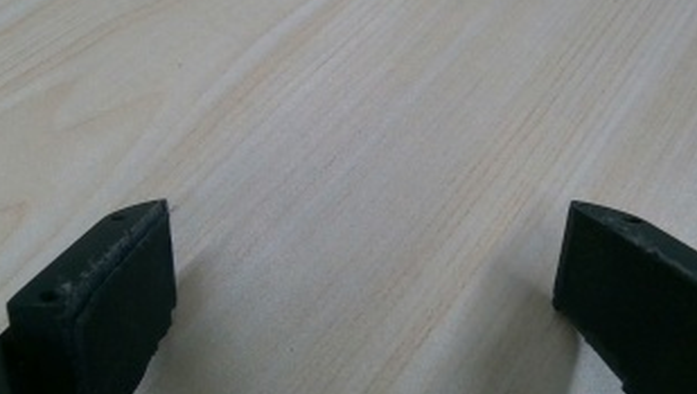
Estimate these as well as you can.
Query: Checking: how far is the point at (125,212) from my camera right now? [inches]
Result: 3.2 inches
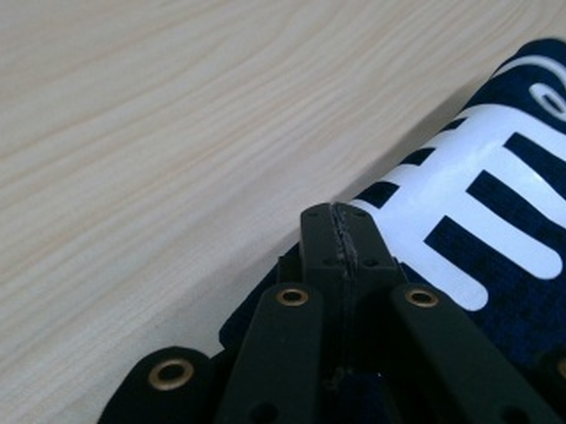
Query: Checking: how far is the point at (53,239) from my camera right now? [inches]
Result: 5.9 inches
